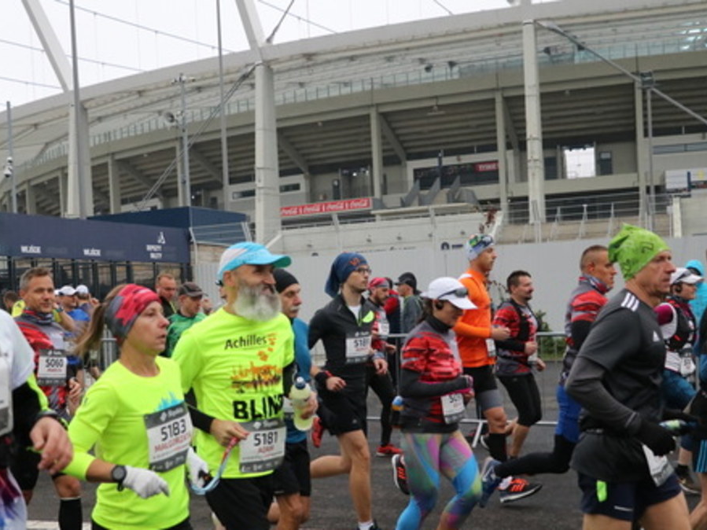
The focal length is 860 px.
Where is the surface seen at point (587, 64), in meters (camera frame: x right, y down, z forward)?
(11.18, -9.55, 41.24)

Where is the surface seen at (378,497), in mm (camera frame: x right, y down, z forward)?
(219, 2030, 7510)

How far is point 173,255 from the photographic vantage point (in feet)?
82.9

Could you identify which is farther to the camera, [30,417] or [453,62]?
[453,62]

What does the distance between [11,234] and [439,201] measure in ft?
104

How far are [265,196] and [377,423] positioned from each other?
88.7 ft

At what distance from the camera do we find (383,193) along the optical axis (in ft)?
166

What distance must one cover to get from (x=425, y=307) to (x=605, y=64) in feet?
125

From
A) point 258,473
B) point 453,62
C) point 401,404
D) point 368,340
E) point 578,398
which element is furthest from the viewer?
point 453,62

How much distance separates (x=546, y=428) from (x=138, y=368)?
7.87m

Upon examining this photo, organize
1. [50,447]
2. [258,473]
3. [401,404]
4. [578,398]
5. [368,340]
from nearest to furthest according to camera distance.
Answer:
[50,447] → [578,398] → [258,473] → [401,404] → [368,340]

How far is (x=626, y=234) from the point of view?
14.2 feet

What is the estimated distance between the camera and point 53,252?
809 inches

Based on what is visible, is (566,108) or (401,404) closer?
(401,404)

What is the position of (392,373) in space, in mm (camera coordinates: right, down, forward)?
(545, 1533, 12194)

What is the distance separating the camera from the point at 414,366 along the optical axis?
5748 millimetres

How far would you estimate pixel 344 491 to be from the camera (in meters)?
7.90

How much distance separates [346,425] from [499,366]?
2198 mm

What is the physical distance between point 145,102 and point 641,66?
982 inches

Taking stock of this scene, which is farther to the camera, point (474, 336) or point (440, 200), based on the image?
point (440, 200)

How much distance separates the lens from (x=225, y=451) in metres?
4.44

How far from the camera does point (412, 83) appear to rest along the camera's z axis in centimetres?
4479

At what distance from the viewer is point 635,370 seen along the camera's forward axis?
4.01 meters
